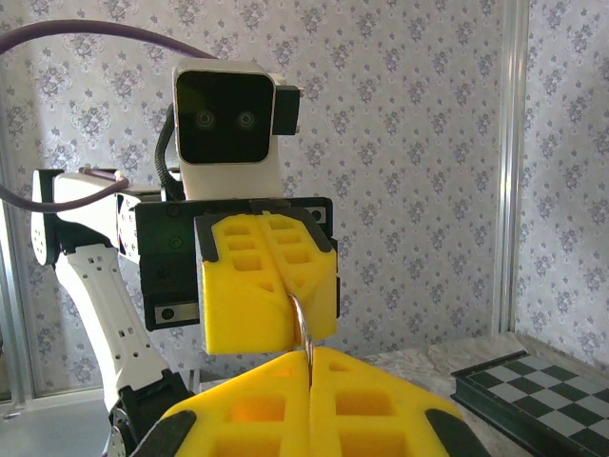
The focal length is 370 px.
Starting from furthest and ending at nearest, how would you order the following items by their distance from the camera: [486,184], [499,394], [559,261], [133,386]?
[486,184], [559,261], [499,394], [133,386]

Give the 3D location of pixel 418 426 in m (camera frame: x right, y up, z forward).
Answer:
(0.018, -0.031, 0.059)

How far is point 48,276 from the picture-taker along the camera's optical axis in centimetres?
65.2

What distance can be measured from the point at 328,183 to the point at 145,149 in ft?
1.166

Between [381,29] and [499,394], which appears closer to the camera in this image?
[499,394]

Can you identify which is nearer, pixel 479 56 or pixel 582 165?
pixel 582 165

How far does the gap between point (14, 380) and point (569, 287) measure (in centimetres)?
106.5

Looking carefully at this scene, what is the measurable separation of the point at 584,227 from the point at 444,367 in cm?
39.1

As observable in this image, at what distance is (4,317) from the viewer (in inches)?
24.43

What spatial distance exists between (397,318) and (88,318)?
635 mm

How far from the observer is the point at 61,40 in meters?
0.615

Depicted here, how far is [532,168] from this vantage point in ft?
2.718

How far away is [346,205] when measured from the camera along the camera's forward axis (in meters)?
0.782

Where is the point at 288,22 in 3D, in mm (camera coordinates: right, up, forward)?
(-33, 396, 708)

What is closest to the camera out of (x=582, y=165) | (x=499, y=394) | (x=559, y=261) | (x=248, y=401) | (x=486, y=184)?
(x=248, y=401)

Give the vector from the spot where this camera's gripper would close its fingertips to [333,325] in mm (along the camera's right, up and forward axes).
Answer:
(9, 1, 39)

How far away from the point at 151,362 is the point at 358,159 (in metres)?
0.547

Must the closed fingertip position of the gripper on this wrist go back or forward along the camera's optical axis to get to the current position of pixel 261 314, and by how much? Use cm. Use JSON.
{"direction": "forward", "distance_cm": 2.1}

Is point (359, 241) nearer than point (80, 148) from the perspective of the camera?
No

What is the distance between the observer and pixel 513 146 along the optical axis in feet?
2.785

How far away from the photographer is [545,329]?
0.819 metres

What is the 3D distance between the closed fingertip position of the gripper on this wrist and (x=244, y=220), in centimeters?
8.3

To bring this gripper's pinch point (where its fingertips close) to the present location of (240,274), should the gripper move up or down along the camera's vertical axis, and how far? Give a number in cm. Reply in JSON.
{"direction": "up", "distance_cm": 2.0}

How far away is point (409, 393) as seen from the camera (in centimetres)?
6.9

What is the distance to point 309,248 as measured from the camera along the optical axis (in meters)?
0.145

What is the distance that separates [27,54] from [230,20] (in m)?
0.343

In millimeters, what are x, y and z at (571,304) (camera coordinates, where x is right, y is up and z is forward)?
(546, -155, 757)
